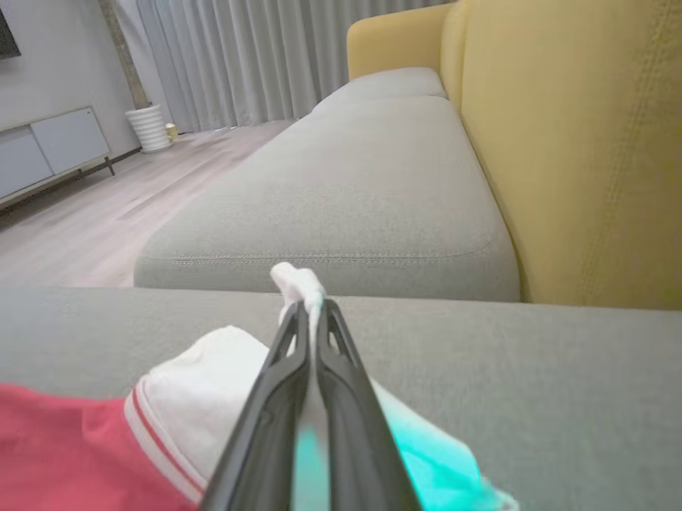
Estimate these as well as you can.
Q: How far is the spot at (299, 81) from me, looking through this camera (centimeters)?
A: 344.6 centimeters
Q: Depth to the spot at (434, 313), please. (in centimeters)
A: 27.1 centimeters
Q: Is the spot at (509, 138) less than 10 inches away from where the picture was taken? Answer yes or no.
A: no
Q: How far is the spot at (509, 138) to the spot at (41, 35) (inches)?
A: 131.0 inches
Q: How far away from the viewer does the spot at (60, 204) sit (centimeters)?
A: 211.4 centimeters
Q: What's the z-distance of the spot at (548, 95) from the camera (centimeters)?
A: 41.4 centimeters
